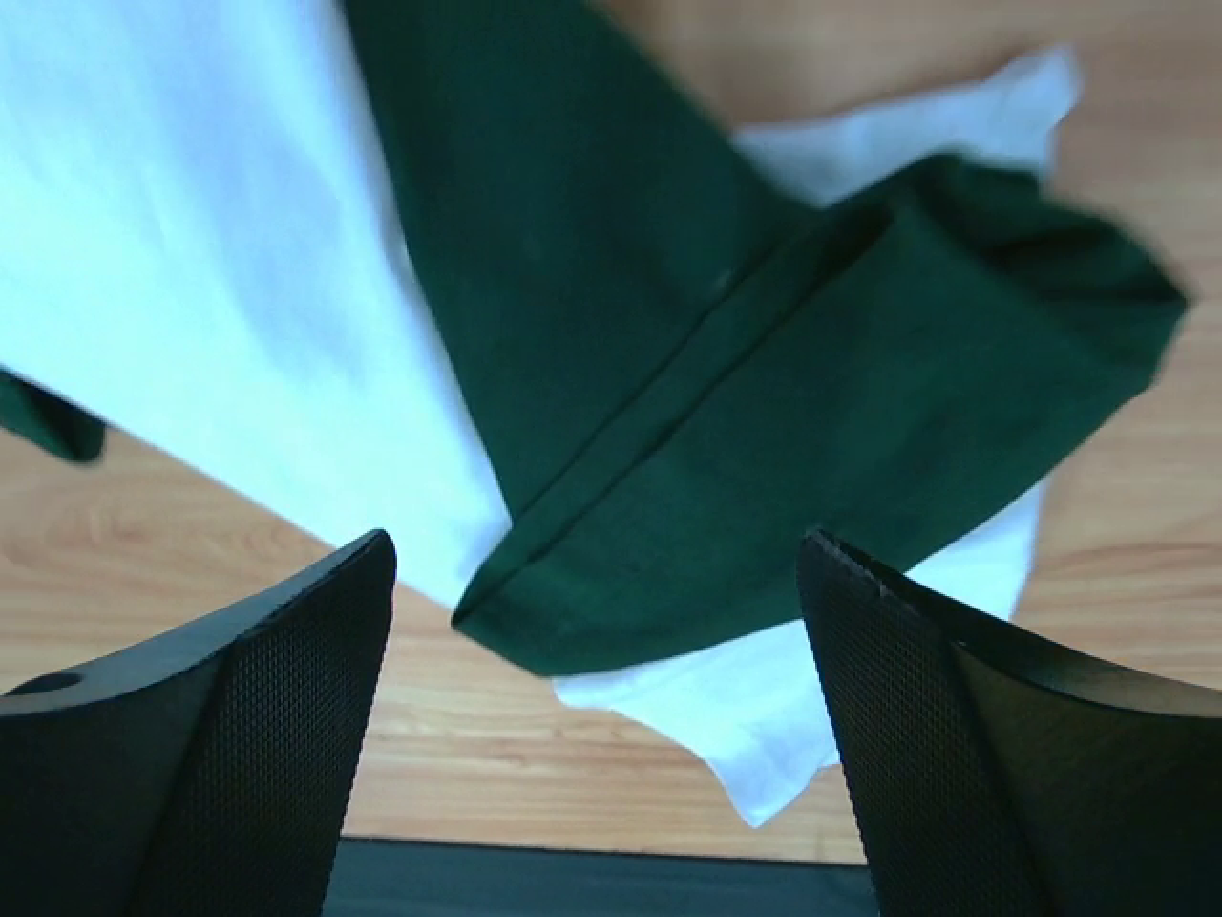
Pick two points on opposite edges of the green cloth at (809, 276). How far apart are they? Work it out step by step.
True size ≈ 15.4 cm
Edges: (446, 340), (1108, 224)
Size in pixels = √((1108 - 446)² + (340 - 224)²) = 672 px
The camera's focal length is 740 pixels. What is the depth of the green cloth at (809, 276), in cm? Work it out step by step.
Depth = focal length · true size / size in pixels = 740 · 15.4 / 672 = 17.0 cm
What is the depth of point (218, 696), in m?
0.082
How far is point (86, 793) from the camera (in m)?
0.061
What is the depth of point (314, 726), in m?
0.108
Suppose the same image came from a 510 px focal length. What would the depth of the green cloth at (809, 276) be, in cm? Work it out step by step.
Depth = focal length · true size / size in pixels = 510 · 15.4 / 672 = 11.7 cm
